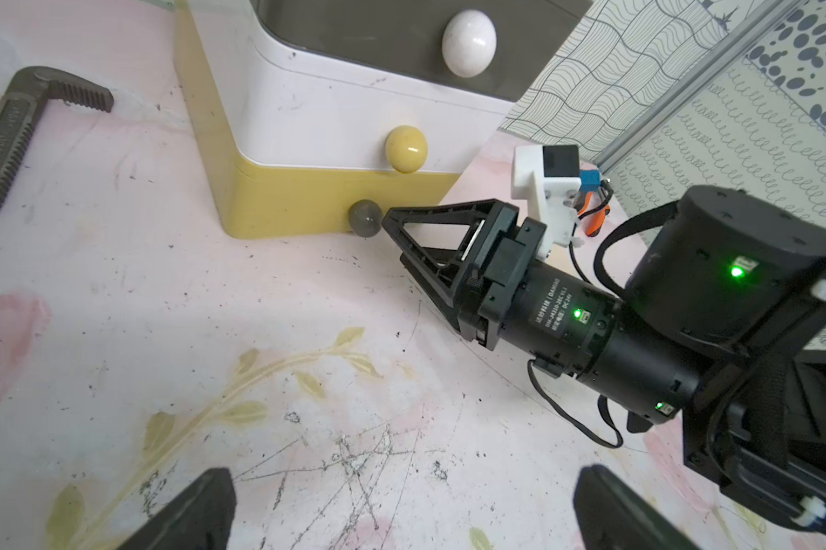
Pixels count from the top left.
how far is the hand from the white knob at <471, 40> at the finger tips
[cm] 19.2 cm.
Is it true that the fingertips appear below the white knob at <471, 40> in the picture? Yes.
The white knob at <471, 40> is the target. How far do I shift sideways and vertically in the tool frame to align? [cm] Right: 3.4 cm, then up: 10.8 cm.
